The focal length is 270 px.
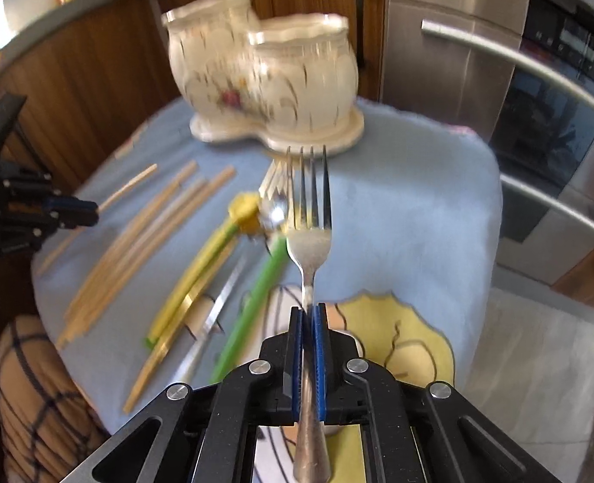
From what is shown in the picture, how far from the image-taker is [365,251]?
0.175 metres

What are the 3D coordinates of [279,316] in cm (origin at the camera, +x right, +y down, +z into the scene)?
(-1.1, 4.5, 15.7)

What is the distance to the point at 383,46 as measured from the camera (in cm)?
31.2

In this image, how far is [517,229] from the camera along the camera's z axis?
44.0 cm

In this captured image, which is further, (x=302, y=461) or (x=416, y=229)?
(x=416, y=229)

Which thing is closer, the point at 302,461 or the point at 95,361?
the point at 302,461

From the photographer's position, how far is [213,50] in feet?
0.541

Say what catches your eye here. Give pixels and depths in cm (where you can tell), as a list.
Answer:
- shiny stainless-steel fork [309, 231]
- light-blue cartoon-print cloth [418, 205]: 19.1 cm

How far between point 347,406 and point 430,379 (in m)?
0.092

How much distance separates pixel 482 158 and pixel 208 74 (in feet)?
0.886

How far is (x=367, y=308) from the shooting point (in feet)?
0.501

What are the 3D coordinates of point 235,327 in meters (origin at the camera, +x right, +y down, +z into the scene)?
(-0.038, 0.053, 0.156)

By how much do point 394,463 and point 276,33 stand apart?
212 mm

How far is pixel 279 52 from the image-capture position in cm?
14.8

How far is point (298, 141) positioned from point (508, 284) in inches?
29.17

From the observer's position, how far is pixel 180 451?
0.146ft

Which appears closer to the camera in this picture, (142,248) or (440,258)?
(440,258)

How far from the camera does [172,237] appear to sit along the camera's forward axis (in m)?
0.200
